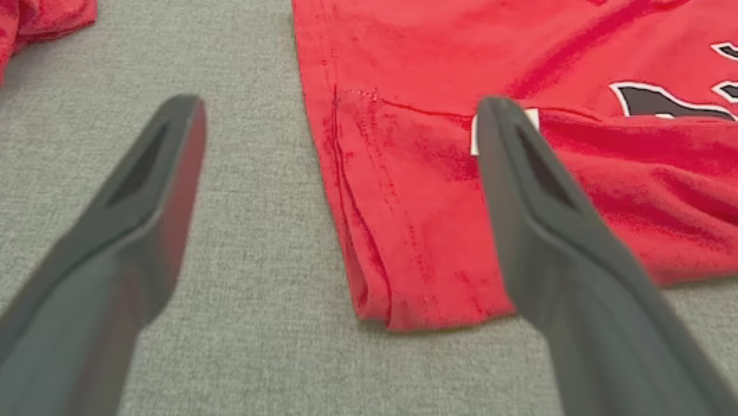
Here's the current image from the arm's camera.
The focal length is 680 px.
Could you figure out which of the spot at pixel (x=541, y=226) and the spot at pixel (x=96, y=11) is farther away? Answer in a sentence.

Between the spot at pixel (x=541, y=226) and the spot at pixel (x=96, y=11), the more distant from the lens is the spot at pixel (x=96, y=11).

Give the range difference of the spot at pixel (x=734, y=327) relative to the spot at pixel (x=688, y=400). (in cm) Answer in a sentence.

Compared with the spot at pixel (x=688, y=400), the spot at pixel (x=734, y=327) is farther from the lens by 18.1 cm.

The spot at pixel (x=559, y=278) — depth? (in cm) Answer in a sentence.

Relative to the camera, the spot at pixel (x=559, y=278) sits at a depth of 8.2 cm.

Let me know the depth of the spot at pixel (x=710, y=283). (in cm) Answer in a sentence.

The camera sees the spot at pixel (x=710, y=283) at a depth of 25.9 cm.

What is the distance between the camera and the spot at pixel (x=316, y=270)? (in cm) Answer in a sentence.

The depth of the spot at pixel (x=316, y=270) is 24.6 cm.

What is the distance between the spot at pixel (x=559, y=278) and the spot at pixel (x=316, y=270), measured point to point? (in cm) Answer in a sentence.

Taking depth into account, the spot at pixel (x=559, y=278) and the spot at pixel (x=316, y=270) are 17.0 cm apart.

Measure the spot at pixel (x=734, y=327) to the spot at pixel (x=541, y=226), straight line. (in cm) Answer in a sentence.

The distance separating the spot at pixel (x=734, y=327) and the spot at pixel (x=541, y=226) is roughly 19.7 cm.

